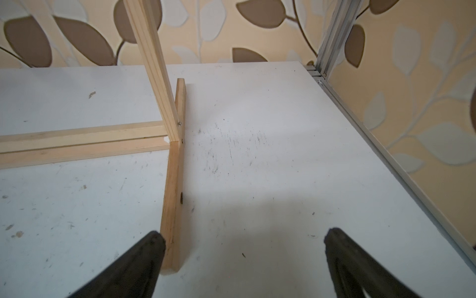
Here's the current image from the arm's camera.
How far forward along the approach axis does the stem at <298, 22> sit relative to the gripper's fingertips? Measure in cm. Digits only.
37.0
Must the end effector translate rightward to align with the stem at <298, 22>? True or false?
true
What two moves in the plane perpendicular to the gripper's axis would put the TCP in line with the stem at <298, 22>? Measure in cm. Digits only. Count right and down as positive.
(11.8, -15.0)
